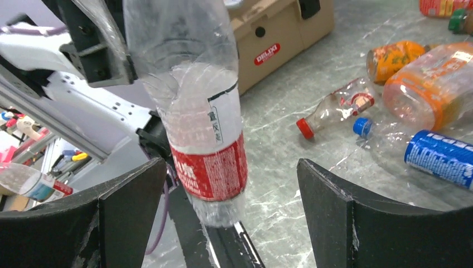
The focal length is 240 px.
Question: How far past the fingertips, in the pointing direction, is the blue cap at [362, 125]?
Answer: 19.0 cm

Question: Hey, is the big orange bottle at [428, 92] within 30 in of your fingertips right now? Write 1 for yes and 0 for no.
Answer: 1

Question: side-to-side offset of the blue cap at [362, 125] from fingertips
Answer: right 21.0 cm

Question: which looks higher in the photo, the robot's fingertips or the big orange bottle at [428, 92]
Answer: the big orange bottle at [428, 92]

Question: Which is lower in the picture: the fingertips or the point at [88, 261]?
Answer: the point at [88, 261]

